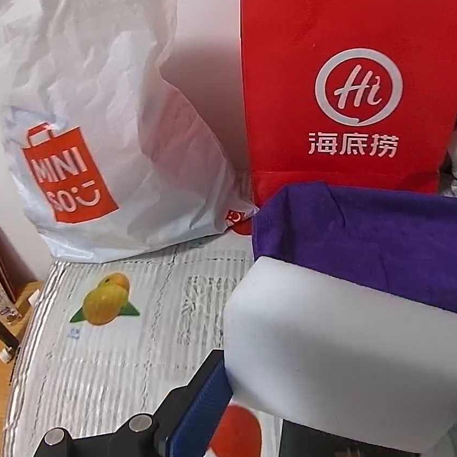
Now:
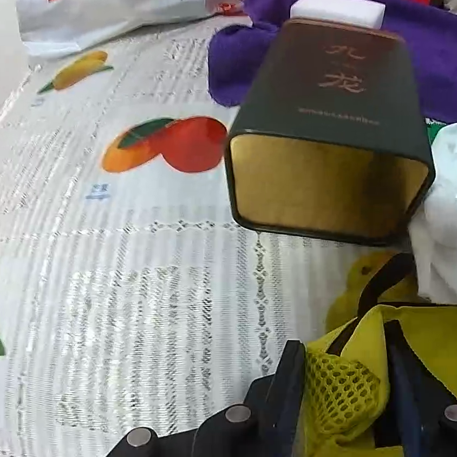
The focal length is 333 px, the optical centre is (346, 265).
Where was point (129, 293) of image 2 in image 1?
out of view
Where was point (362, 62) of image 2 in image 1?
hidden
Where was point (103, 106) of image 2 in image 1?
[143, 372]
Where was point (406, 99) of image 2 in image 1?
out of view
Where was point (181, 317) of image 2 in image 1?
out of view
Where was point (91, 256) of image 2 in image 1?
out of view
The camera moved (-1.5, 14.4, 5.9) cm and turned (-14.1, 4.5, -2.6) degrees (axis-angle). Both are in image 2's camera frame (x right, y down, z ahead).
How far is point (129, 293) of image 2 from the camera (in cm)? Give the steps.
Match in image 1: out of view, so can't triangulate
Depth by eye ≈ 12.8 cm
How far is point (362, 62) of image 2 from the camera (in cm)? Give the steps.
Match in image 1: hidden, so can't triangulate
Depth by eye ≈ 13.8 cm
